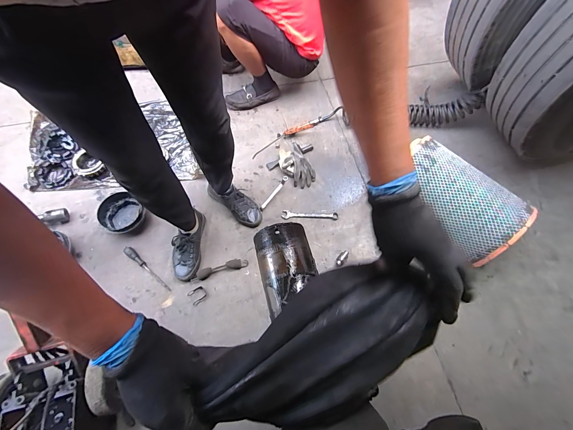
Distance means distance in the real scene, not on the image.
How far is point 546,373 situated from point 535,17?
1.100 m

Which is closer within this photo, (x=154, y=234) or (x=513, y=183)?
(x=154, y=234)

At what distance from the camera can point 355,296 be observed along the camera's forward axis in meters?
0.317

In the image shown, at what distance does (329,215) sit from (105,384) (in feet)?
2.826

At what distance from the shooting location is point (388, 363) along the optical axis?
11.77 inches

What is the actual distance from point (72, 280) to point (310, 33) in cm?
121.0

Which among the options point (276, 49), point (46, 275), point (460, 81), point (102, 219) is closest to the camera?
point (46, 275)

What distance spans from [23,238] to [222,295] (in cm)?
75.8

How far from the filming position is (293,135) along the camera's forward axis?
1267mm

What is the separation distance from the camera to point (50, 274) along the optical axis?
0.250 metres

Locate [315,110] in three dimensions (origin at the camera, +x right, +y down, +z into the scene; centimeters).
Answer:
(14.4, -51.7, 135.0)

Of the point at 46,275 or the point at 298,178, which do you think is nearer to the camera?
the point at 46,275

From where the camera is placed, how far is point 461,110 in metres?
1.302

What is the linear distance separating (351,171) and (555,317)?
35.00 inches

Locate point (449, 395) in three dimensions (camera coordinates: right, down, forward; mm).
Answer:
(505, 559, 846)

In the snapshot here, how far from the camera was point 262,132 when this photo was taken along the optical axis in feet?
4.192

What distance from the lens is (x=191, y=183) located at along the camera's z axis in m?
1.157

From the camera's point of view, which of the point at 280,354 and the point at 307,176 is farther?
the point at 307,176

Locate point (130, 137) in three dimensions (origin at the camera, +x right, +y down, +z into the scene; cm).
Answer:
(-32.1, -15.9, 55.9)

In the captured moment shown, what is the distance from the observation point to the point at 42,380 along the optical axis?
74.9 cm

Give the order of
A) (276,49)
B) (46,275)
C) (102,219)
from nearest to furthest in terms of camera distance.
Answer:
(46,275) < (102,219) < (276,49)

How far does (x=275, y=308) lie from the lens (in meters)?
0.391

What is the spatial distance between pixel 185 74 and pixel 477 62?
3.839ft
